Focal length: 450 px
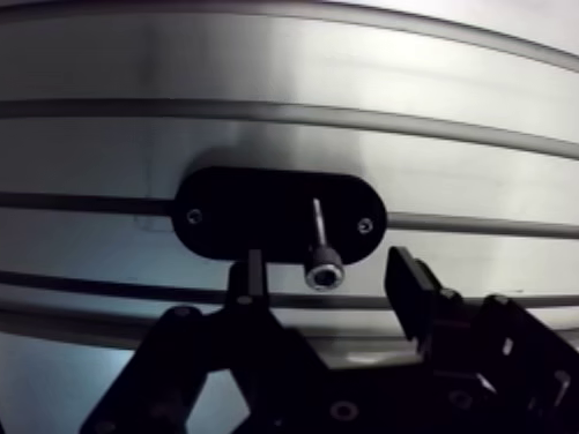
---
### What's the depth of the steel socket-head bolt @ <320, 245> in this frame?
roughly 0.18 metres

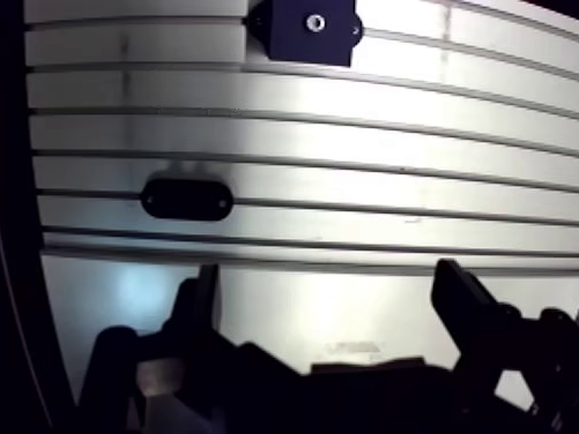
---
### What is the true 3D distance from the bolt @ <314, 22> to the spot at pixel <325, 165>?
roughly 0.18 metres

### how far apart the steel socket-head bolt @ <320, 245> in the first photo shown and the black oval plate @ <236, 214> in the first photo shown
roughly 0.04 metres

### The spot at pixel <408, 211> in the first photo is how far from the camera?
roughly 0.22 metres

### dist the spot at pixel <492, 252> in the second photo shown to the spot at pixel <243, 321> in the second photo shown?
roughly 0.35 metres

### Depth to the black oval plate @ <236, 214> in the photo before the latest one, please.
roughly 0.20 metres

